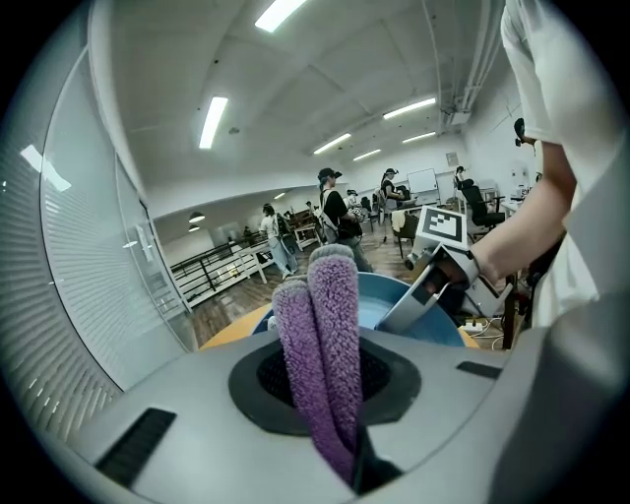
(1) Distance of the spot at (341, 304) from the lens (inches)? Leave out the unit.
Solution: 2.8
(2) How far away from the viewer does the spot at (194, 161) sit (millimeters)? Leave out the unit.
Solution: 2595
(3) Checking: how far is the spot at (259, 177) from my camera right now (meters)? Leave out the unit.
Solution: 3.919
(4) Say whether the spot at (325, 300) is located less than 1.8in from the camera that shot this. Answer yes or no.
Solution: no
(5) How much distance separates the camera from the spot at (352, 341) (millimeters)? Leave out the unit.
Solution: 72
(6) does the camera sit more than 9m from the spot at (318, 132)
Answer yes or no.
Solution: no
